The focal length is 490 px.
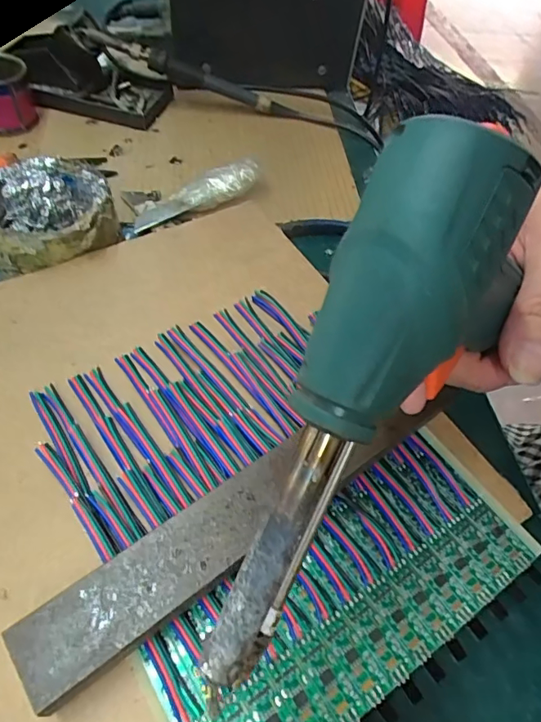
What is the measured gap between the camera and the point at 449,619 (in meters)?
0.194

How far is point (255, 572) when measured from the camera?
5.59 inches

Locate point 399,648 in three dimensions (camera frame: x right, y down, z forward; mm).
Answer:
(49, 110, 187)

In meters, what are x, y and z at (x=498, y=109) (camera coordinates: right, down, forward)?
(0.836, -0.922, 1.804)

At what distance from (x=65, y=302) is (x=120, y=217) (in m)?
0.127

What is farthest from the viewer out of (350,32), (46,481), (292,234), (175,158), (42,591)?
(350,32)

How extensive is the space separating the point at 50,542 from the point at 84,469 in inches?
1.28

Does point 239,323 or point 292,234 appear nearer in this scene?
point 239,323

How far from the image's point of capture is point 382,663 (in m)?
0.183

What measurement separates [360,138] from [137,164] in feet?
0.714

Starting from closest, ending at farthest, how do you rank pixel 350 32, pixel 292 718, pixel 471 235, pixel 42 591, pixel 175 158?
1. pixel 471 235
2. pixel 292 718
3. pixel 42 591
4. pixel 175 158
5. pixel 350 32

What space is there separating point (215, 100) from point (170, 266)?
276mm

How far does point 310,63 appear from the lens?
664mm

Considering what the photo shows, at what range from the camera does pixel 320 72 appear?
532mm

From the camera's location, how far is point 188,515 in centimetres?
19.3

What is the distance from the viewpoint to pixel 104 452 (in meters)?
0.228

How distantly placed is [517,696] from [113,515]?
19.2 centimetres

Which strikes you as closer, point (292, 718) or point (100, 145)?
point (292, 718)

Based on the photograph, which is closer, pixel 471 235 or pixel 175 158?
pixel 471 235

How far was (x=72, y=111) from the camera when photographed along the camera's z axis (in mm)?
474

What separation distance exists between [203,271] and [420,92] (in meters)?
1.779

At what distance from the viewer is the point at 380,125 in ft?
5.330

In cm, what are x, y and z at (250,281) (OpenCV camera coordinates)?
(-1.2, -4.9, 30.2)
